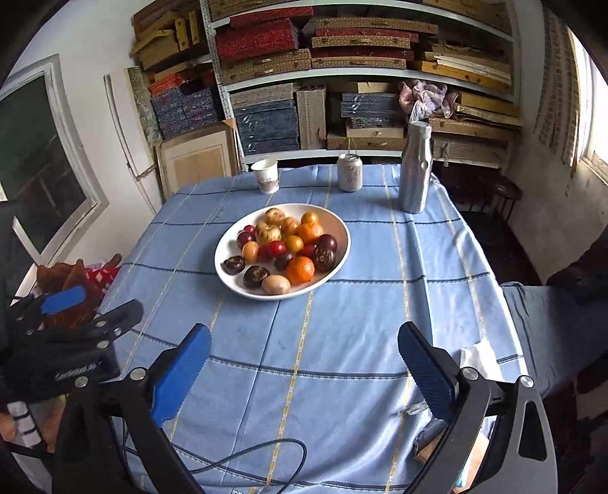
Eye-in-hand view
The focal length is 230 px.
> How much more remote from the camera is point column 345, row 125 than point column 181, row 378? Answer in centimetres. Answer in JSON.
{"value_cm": 114.1}
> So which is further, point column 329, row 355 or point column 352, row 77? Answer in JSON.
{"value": "point column 352, row 77"}
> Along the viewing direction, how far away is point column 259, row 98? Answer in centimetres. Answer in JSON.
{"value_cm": 115.3}
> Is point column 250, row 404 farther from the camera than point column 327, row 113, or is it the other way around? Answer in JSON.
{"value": "point column 327, row 113"}
